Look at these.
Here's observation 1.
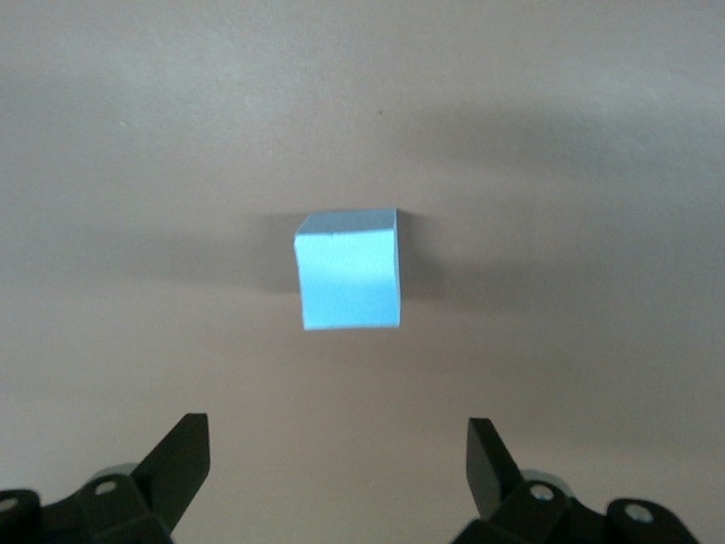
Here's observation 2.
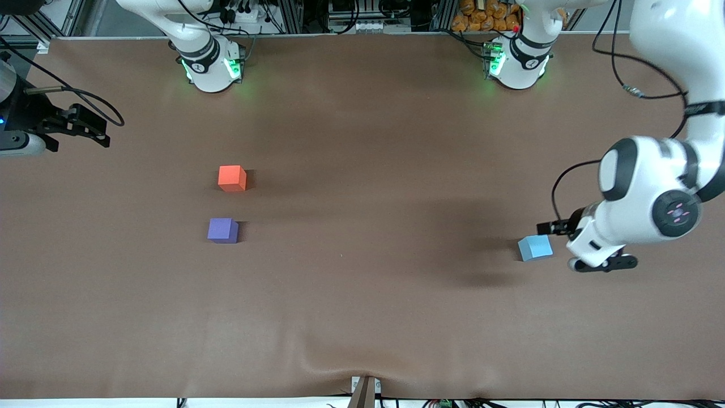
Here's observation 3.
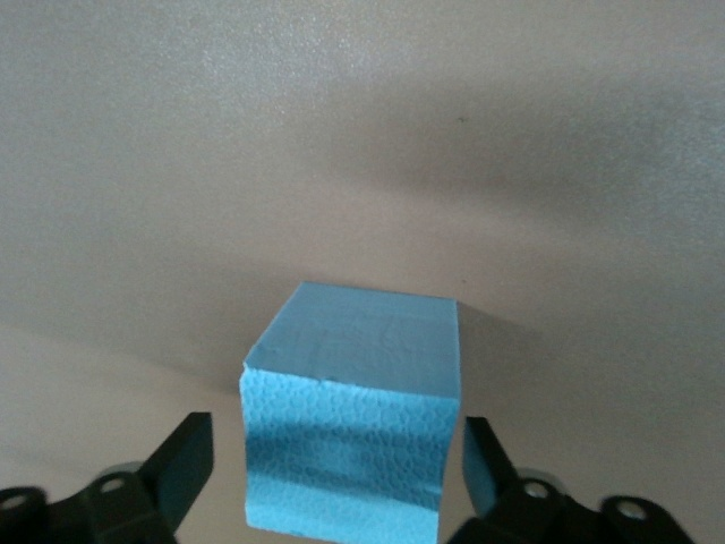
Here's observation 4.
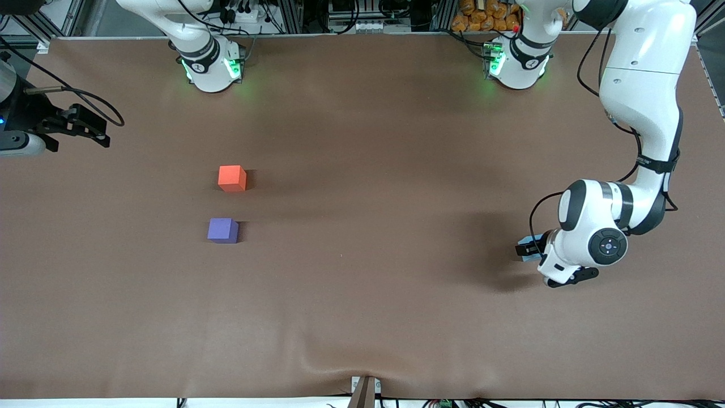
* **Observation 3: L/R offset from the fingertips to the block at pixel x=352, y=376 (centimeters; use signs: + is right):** +0.7
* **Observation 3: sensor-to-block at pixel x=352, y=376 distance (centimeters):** 11.1
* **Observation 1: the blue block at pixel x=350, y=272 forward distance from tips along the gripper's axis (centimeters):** 9.7
